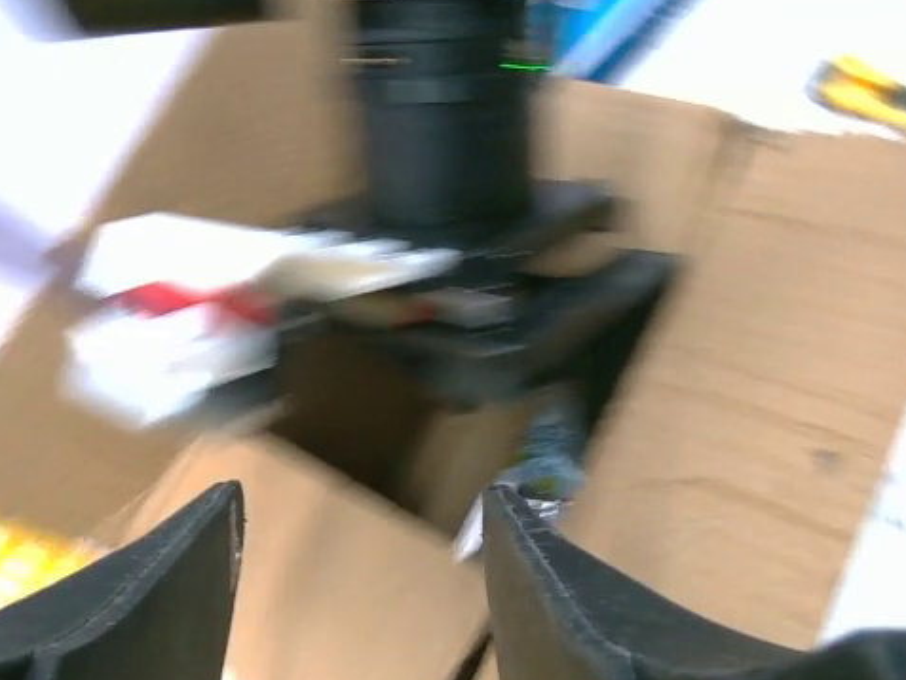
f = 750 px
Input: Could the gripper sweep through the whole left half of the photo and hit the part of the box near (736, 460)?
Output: no
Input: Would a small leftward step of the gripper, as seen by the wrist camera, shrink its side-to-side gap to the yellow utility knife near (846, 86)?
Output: no
